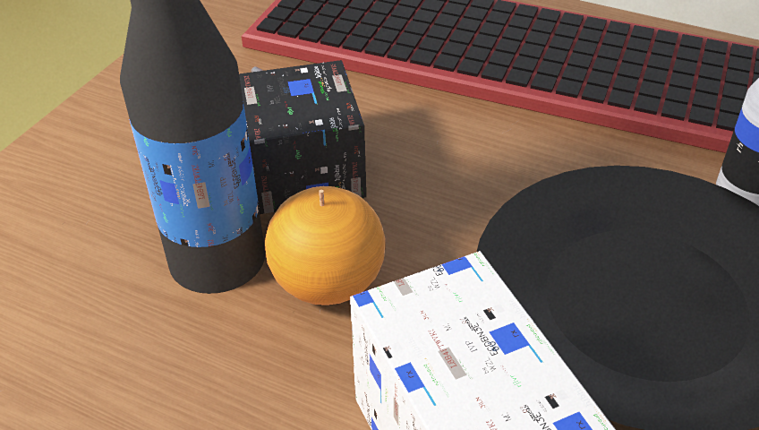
the keyboard near <528, 60> depth from viewpoint - 26.1 inches
sensor-to-point at <600, 398> distance - 17.4 inches
the point at <240, 280> camera depth - 20.4 inches
camera depth of the plate near <641, 290> - 20.1 inches
distance camera to the point at <632, 205> - 21.8 inches
the point at <720, 102> depth from viewpoint - 24.6 inches
the point at <250, 263> z distance from camera - 20.4 inches
the point at <424, 416> distance from viewpoint - 14.0 inches
